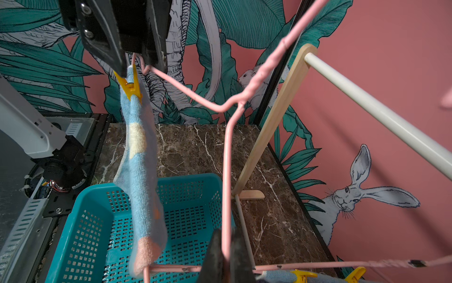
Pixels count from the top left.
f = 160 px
Is the yellow clothespin near (302, 274) left or right of the robot hand? My answer: right.
Estimate how much forward motion is left before the fingertips draw level with the yellow clothespin near (302, 274). About 67 mm.
Identify whether the end effector should move up or down in the wrist image to point at the yellow clothespin near (302, 274). Camera frame says down.
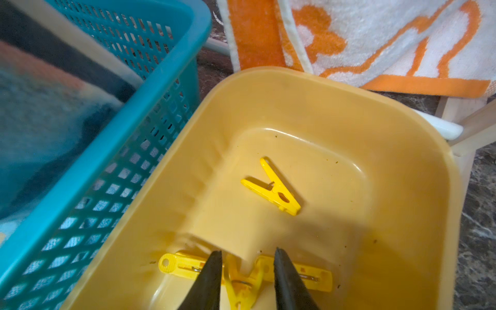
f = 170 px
Is the basket near (75, 221) left or right of the robot hand? My answer: left.
Estimate how much forward motion is left before the fingertips draw level with the yellow clothespin near (279, 196). About 66 mm.
Identify whether the end effector should move up or down in the wrist image to point at the basket near (75, 221). Camera frame says up.
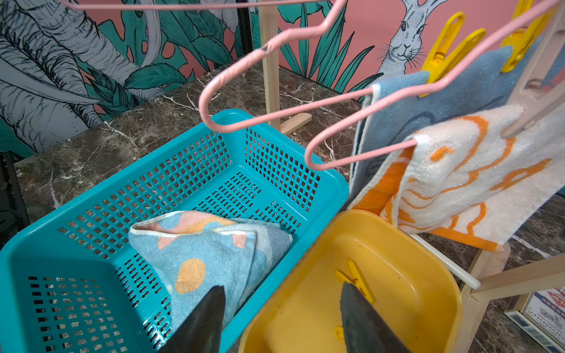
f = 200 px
Is the light blue towel near (481, 88) left or right of the robot hand? My answer: right.
Estimate how much forward motion is left before the fingertips draw level with the teal basket near (85, 298). About 96 mm.
Identify whether the end effector should move up or down in the wrist image to point at the light blue towel near (481, 88). Camera frame says up.
